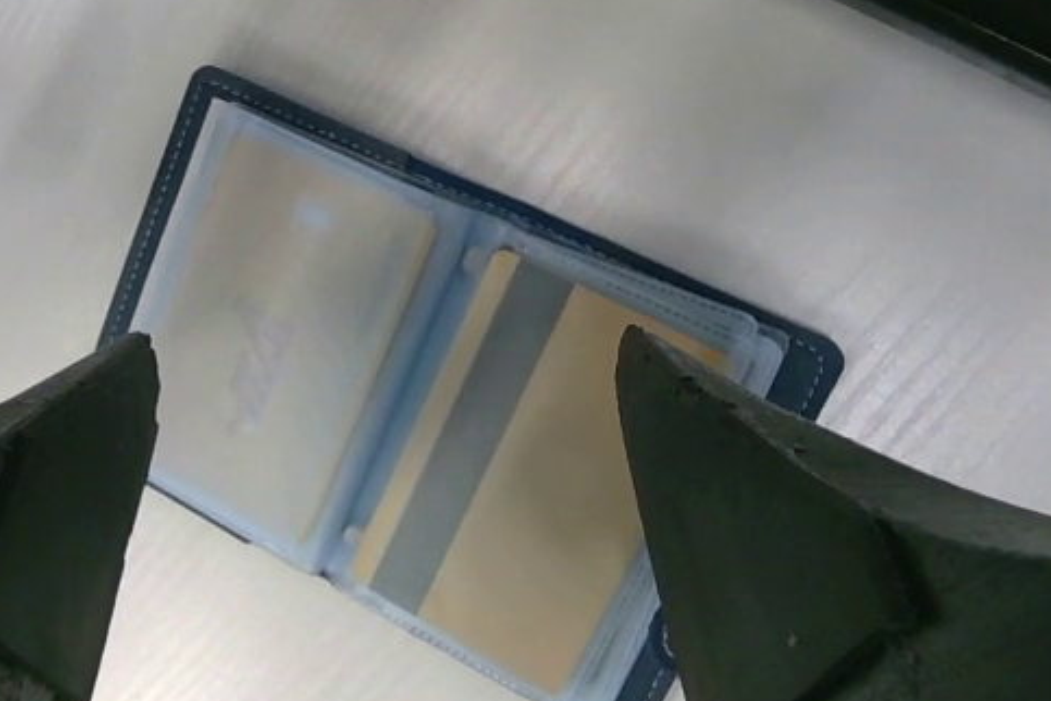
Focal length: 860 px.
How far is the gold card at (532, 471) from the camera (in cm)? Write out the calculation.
True size ≈ 8.5 cm
Opposite edges: (451, 635), (616, 304)
Size in the image = √((616 - 451)² + (635 - 304)²) = 370 px
Distance from the camera = focal length × true size / size in the image = 860 × 8.5 / 370 = 19.8 cm
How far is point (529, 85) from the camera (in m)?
0.190
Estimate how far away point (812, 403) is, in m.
0.176
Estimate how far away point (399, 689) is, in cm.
20.7
